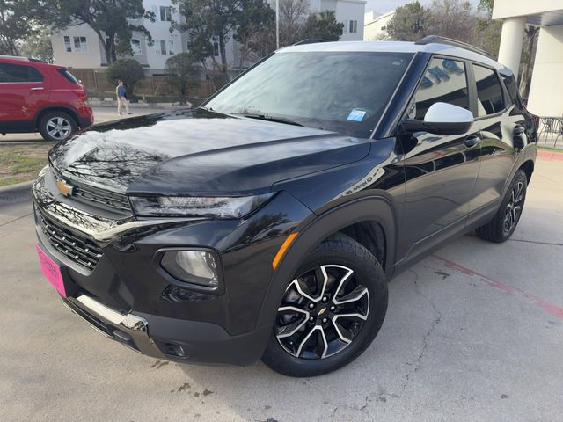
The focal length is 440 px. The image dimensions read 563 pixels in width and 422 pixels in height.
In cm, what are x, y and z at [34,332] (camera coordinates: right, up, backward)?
(-159, -79, -283)

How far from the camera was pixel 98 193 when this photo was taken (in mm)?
2016

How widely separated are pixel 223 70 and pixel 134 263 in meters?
39.1

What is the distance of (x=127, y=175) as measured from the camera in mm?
1975

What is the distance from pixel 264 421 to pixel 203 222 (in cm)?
109

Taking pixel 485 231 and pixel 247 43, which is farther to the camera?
pixel 247 43

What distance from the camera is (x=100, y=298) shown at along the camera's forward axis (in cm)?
204

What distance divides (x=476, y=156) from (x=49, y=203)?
2.93m

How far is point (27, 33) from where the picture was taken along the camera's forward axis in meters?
40.5

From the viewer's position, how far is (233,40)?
4316cm

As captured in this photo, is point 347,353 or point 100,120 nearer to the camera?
point 347,353

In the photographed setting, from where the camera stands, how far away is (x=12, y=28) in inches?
1544

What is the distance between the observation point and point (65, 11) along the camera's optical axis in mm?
36406

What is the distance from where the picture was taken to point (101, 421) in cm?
214

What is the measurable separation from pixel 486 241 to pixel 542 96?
15.1m

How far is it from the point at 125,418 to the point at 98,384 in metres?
0.33

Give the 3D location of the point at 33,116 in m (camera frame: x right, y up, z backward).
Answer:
(-5.03, 1.92, -8.91)

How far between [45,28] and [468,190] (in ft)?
174

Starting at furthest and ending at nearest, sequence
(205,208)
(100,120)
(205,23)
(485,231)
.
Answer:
(205,23) > (100,120) > (485,231) > (205,208)

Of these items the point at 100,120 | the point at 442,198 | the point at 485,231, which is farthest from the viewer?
the point at 100,120

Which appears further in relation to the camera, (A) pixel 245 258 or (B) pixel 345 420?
(B) pixel 345 420

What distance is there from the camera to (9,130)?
8.84 meters

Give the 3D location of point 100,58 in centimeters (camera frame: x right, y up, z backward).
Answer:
(-1831, 1546, -4444)
